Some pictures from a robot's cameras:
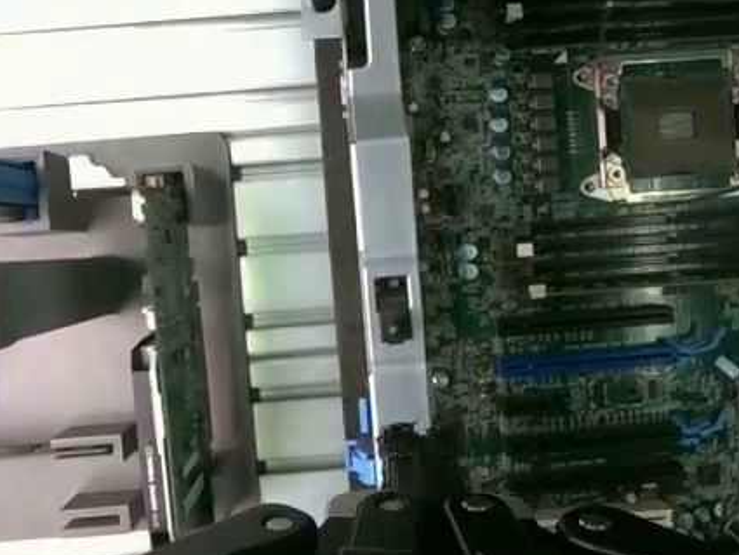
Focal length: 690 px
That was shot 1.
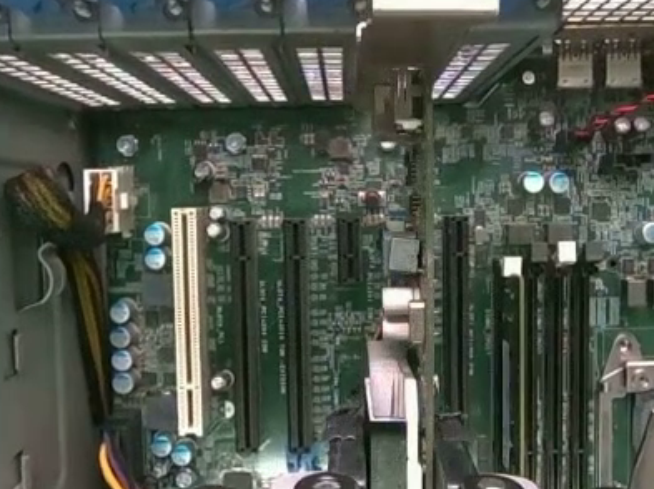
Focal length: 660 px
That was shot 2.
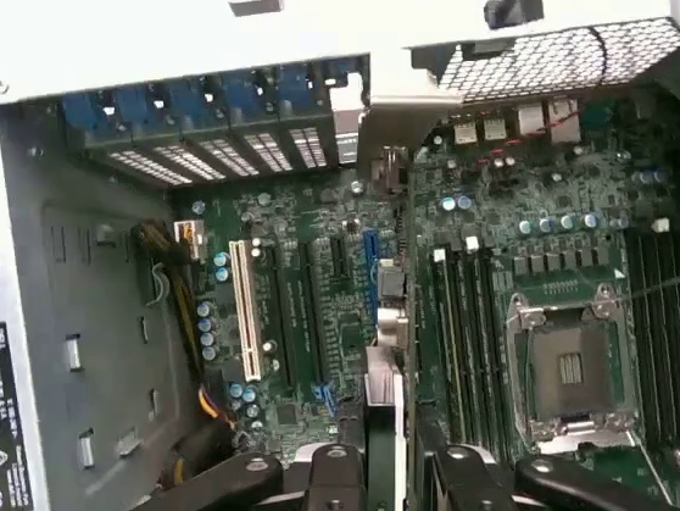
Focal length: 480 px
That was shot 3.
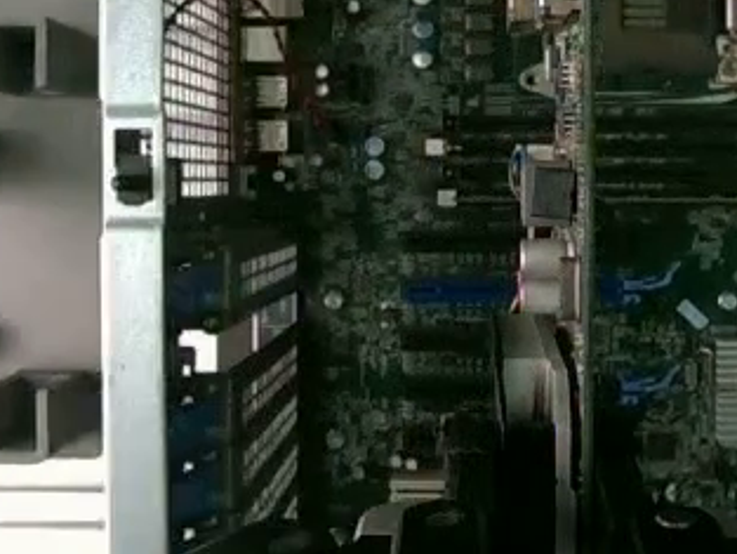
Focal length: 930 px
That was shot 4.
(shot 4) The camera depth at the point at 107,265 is 25.2cm.
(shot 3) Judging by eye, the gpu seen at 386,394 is 14.1cm from the camera.
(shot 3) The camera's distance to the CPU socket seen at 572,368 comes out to 29.4cm.
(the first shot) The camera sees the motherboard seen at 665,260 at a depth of 34.7cm.
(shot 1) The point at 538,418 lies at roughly 35.2cm from the camera.
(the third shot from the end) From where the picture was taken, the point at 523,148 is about 25.1cm away.
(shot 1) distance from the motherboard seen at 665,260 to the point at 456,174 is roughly 11.6cm
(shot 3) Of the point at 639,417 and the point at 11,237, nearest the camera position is the point at 11,237.
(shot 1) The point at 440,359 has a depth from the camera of 35.1cm.
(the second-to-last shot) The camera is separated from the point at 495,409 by 29.5cm.
